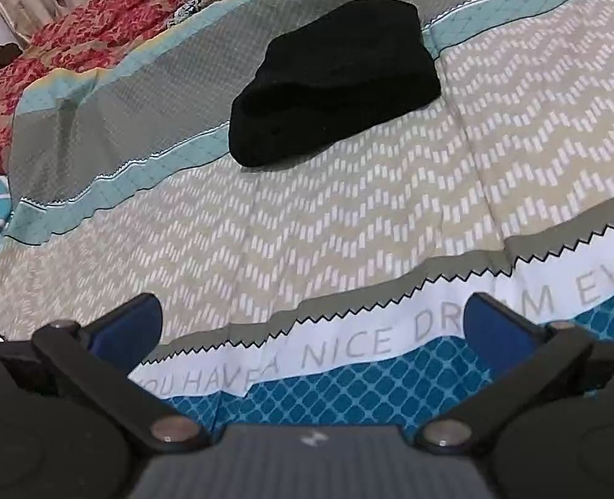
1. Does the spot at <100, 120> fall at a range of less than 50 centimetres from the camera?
no
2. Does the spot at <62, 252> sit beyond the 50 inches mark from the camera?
no
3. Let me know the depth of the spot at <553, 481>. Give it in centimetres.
4.7 centimetres
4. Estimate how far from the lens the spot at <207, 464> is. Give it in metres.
0.054 metres
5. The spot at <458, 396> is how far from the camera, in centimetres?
21.3 centimetres
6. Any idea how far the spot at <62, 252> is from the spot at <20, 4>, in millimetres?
1182 millimetres
